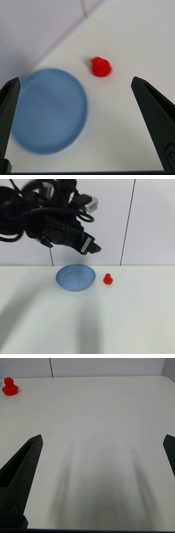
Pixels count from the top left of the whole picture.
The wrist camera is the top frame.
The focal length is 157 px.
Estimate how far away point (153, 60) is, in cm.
35.8
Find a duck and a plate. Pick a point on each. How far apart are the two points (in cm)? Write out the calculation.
Duck: at (100, 67), depth ≈ 35.4 cm
Plate: at (50, 110), depth ≈ 38.3 cm
Gap in the image plane ≈ 15.6 cm
Depth gap = 38.3 - 35.4 = 2.9 cm
Distance = sqrt(gap in the image plane^2 + depth gap^2) = sqrt(15.6^2 + 2.9^2) = 15.9 cm
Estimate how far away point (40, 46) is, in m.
0.413
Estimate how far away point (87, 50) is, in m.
0.413
